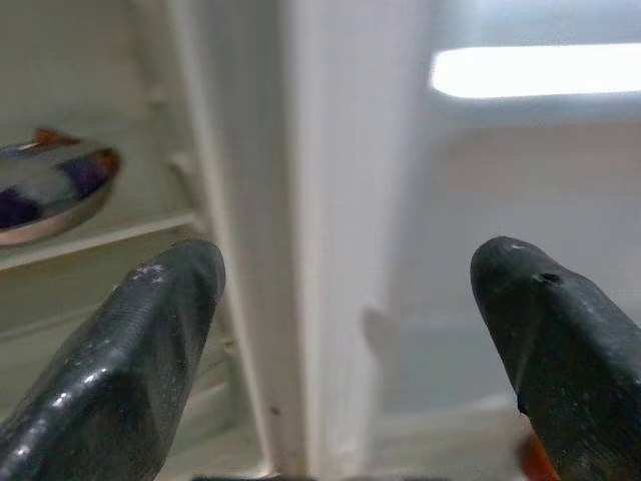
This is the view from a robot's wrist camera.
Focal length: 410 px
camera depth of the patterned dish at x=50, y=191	34.6 cm
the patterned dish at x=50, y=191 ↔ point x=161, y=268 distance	34.1 cm
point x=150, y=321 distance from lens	6.4 cm
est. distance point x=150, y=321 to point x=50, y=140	44.3 cm
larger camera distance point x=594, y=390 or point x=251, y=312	point x=251, y=312
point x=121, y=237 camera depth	35.2 cm
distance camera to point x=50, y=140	41.1 cm
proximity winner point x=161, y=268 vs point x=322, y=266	point x=161, y=268
